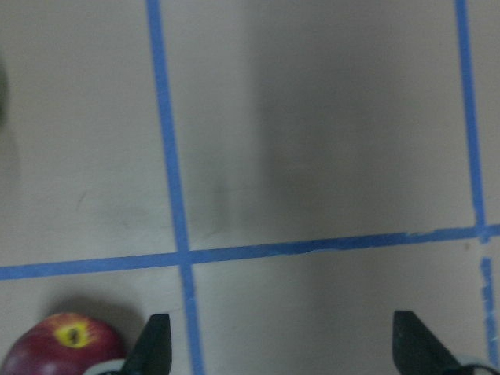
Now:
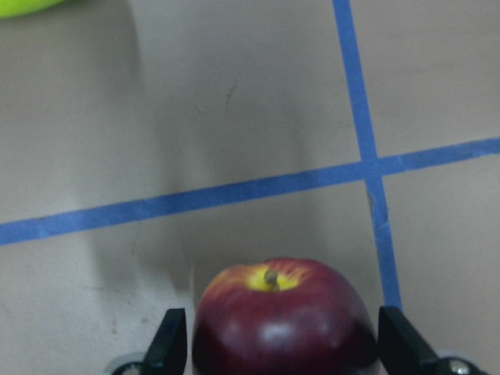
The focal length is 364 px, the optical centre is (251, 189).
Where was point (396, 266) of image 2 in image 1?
[198, 329]
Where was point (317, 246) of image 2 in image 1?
[138, 309]
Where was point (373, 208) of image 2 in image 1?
[184, 286]
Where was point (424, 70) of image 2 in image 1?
[233, 189]
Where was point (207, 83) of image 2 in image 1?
[67, 193]
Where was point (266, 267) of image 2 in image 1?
[83, 326]
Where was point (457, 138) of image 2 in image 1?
[256, 240]
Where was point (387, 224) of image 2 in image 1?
[193, 298]
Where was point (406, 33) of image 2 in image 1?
[220, 161]
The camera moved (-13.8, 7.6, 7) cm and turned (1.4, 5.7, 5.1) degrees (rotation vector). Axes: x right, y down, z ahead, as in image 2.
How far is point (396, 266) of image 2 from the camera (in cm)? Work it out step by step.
In image 1: (198, 329)
Lens distortion: small
Without the rotation = (198, 329) rotated by (-1.4, -5.7, -5.1) degrees = (173, 348)
Disparity in x = 173 − 396 = -223 px
Pixels from centre = 173 − 251 = -78 px
Depth = (focal length × move right − pixels from centre × move ahead) ÷ disparity = (364 × (-13.8) − (-78) × 7) ÷ (-223) = (-5023.2 − (-546)) ÷ (-223) = -4477.2 ÷ (-223) = 20.1 cm
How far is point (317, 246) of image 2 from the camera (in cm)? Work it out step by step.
In image 1: (138, 309)
Lens distortion: small
Without the rotation = (138, 309) rotated by (-1.4, -5.7, -5.1) degrees = (108, 335)
Disparity in x = 108 − 317 = -209 px
Pixels from centre = 108 − 251 = -143 px
Depth = (focal length × move right − pixels from centre × move ahead) ÷ disparity = (364 × (-13.8) − (-143) × 7) ÷ (-209) = (-5023.2 − (-1001)) ÷ (-209) = -4022.2 ÷ (-209) = 19.2 cm
